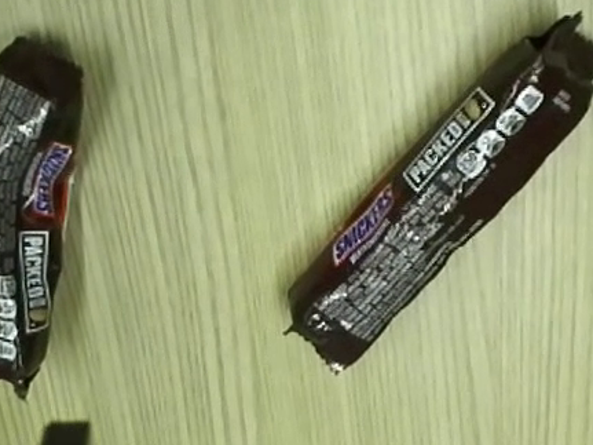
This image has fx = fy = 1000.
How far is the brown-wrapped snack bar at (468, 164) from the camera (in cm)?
32.4
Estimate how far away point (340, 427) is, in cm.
40.6
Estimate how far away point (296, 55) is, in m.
0.335
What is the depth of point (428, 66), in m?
0.334
